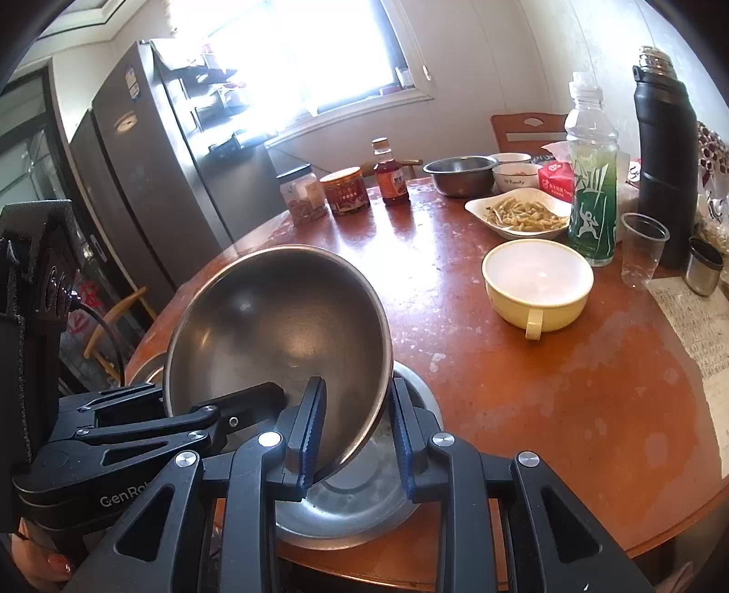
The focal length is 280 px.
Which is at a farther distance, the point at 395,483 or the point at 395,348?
the point at 395,348

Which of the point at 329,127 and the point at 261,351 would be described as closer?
the point at 261,351

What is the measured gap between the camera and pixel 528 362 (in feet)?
0.676

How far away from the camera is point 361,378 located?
0.125m

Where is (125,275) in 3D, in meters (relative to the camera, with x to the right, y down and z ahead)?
(-1.486, -0.154, 1.290)

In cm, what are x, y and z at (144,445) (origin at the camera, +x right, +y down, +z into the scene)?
(-7.5, 4.9, 6.4)

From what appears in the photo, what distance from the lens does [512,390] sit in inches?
7.56

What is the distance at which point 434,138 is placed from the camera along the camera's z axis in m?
1.227

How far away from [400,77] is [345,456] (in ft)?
5.010

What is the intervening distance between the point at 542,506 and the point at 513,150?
4.190ft

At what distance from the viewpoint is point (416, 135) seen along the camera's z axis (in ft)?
4.044

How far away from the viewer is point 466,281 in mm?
318

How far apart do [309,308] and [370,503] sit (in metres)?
0.136

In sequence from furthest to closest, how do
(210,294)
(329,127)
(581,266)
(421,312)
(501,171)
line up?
(329,127)
(501,171)
(421,312)
(581,266)
(210,294)

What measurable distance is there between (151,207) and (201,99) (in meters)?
0.529

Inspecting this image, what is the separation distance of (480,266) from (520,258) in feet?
0.239

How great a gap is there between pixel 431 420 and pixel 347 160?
1.497 m

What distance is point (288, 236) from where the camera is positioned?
0.648m

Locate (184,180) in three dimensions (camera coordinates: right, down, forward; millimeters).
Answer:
(-671, -450, 843)

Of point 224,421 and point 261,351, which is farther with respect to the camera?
point 261,351

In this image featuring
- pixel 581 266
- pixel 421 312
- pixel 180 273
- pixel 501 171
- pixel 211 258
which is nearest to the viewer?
pixel 581 266

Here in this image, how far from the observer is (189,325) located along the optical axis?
0.134m

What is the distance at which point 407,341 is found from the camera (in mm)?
272
